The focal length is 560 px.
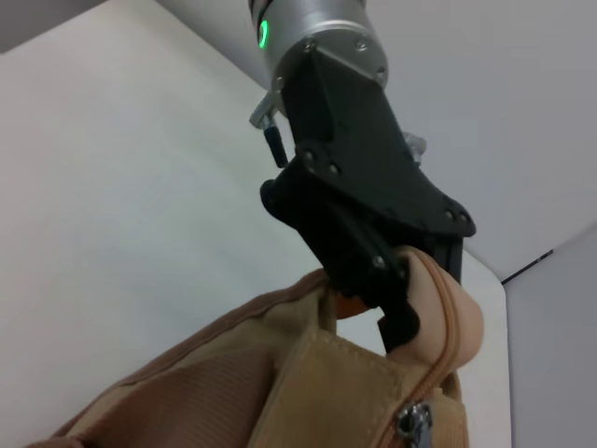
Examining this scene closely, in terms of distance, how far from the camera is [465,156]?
0.695 meters

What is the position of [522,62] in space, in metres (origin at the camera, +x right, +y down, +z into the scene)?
(0.236, -0.177, 0.618)

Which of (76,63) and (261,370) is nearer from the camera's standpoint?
(261,370)

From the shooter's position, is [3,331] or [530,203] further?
[530,203]

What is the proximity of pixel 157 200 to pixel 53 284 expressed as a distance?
0.124m

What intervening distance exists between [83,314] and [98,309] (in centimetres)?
1.1

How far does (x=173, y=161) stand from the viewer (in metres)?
0.522

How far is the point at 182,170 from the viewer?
521 millimetres

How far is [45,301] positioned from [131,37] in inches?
12.98

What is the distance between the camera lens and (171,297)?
0.432 metres

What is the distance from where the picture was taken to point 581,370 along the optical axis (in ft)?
1.853

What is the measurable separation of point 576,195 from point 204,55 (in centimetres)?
47.0

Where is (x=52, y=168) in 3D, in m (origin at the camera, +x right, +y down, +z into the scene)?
(-0.194, -0.044, 0.438)

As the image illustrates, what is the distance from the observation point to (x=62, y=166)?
1.462ft

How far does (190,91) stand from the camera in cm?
59.9

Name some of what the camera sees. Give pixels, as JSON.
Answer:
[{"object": "bag", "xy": [308, 393]}]

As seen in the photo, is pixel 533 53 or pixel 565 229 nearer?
pixel 533 53

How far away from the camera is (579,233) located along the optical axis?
695 mm
